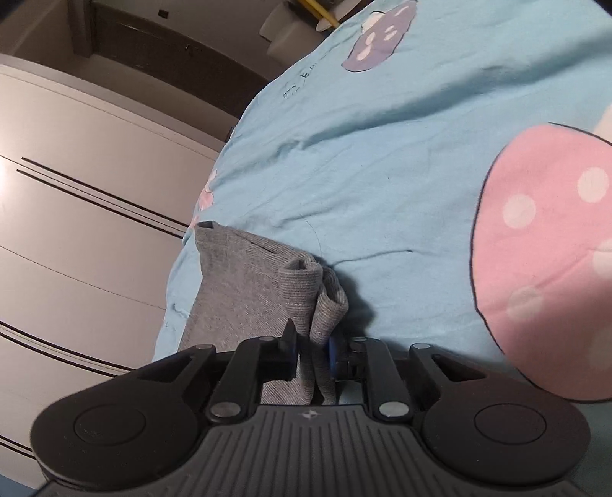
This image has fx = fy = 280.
How far from the camera would you say the sheet at (402,172) is (centimetres)? 14.2 cm
What is the Euclidean distance between the sheet at (402,172) and the spot at pixel (285,105) (centimetres)? 23.8 cm
The spot at pixel (92,272) is further than the spot at pixel (342,33) by how much (centimetres)? 91.0 cm
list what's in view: A grey cloth, a light blue sheet with pink and purple mushroom-like prints, a black gripper, and pale panels with dark lines.
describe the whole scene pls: A black two-jaw gripper is at the bottom of the frame, with a bunched grey ribbed cloth at its fingers. Behind it is a light blue printed sheet with pink and purple spotted shapes. Off to the left are pale panels with dark horizontal-style lines, tilted in the camera view.
Between the spot at pixel (105,356) and the spot at pixel (141,62), what's the distance (centimetres)? 248.3 cm
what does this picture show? A black gripper with its fingers at a bunched grey cloth, against a light blue patterned sheet.
